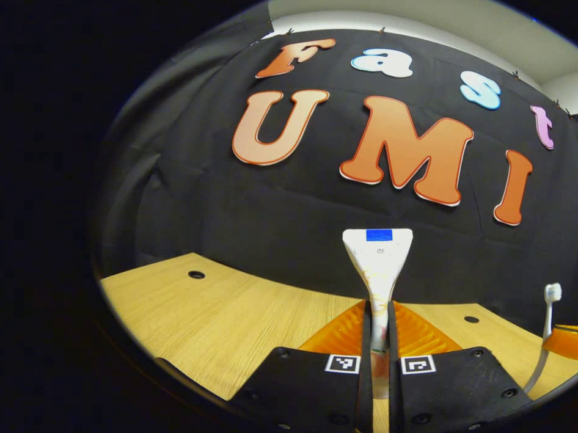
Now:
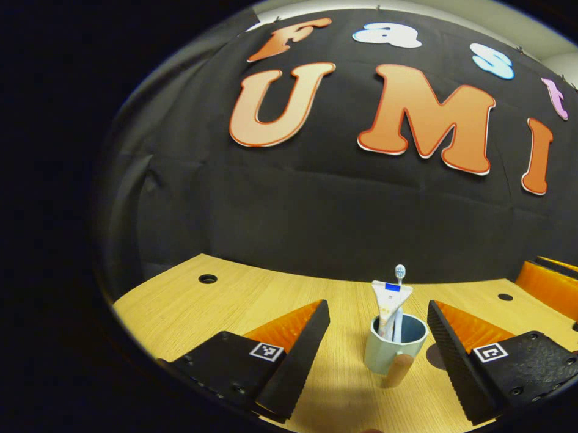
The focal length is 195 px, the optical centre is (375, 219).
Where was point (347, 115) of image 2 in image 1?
[334, 145]
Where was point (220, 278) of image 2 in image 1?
[208, 276]
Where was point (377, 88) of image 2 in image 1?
[363, 120]
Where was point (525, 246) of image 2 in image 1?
[495, 273]
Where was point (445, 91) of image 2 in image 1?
[425, 124]
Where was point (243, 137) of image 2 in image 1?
[243, 154]
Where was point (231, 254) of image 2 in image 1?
[220, 257]
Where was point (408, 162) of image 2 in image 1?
[383, 191]
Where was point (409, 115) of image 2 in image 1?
[387, 147]
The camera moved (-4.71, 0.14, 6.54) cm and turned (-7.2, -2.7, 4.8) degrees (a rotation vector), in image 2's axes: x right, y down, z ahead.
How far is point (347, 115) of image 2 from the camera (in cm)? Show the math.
In image 1: (334, 145)
Lens distortion: too large to triangulate
Estimated depth ≈ 43.7 cm
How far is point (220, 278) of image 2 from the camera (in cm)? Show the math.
In image 1: (208, 276)
Lens distortion: too large to triangulate
Estimated depth ≈ 39.1 cm
